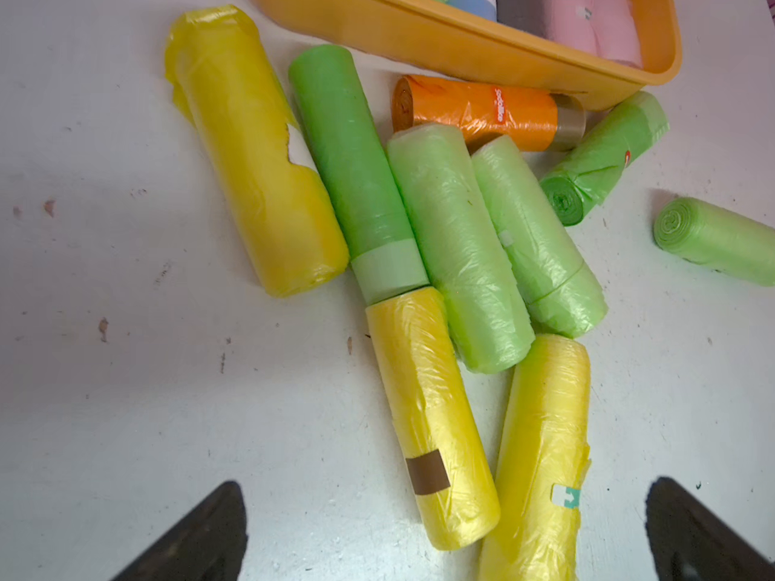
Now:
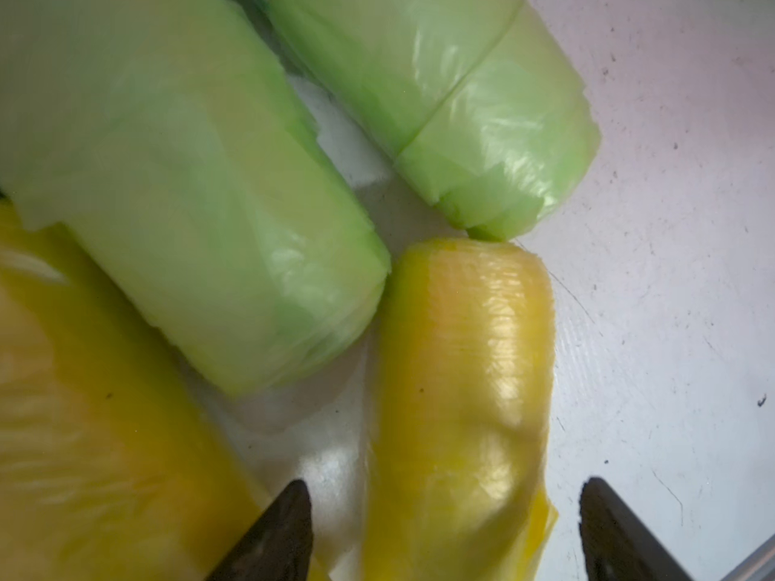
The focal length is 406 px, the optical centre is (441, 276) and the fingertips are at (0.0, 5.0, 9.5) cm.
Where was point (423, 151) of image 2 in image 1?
[548, 300]
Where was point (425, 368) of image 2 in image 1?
[545, 375]
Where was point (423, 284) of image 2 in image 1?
[545, 345]
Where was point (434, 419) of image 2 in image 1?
[547, 398]
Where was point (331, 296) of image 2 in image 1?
[521, 340]
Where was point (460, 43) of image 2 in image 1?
[566, 270]
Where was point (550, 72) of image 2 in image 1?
[592, 283]
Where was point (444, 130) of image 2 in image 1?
[557, 295]
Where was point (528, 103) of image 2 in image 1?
[585, 291]
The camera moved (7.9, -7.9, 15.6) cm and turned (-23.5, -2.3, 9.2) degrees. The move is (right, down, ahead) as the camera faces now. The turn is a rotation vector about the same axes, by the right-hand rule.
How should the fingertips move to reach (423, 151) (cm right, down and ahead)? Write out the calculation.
In image 1: (548, 300)
Lens distortion: small
Without the rotation = (548, 300) rotated by (23.5, 2.3, -9.2) degrees = (563, 106)
Disparity in x = 563 − 423 = 140 px
Pixels from centre = 563 − 441 = 122 px
Depth = (focal length × move right − pixels from centre × move ahead) ÷ disparity = (406 × 7.9 − 122 × 15.6) ÷ 140 = (3207.4 − 1903.2) ÷ 140 = 1304.2 ÷ 140 = 9.3 cm
Right of the camera ≈ -0.4 cm
Down from the camera ≈ -2.7 cm
From the fingertips = (right, down, depth) − fingertips = (-0.4, -2.7, 9.3) − (0.0, 5.0, 9.5) = (-0.4, -7.7, -0.2) cm
Between the fingers? no
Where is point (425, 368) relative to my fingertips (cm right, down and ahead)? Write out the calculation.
In image 1: (545, 375)
Lens distortion: small
Without the rotation = (545, 375) rotated by (23.5, 2.3, -9.2) degrees = (563, 187)
Disparity in y = 187 − 368 = -181 px
Pixels from centre = 187 − 276 = -89 px
Depth = (focal length × move down − pixels from centre × move ahead) ÷ disparity = (406 × (-7.9) − (-89) × 15.6) ÷ (-181) = (-3207.4 − (-1388.4)) ÷ (-181) = -1819 ÷ (-181) = 10.0 cm
Right of the camera = (x − centre x) × depth ÷ focal length = (425 − 441) × 10.0 ÷ 406 = -0.4 cm
Down from the camera = (y − centre y) × depth ÷ focal length = (368 − 276) × 10.0 ÷ 406 = 2.3 cm
From the fingertips = (right, down, depth) − fingertips = (-0.4, 2.3, 10.0) − (0.0, 5.0, 9.5) = (-0.4, -2.7, 0.5) cm
Between the fingers? no
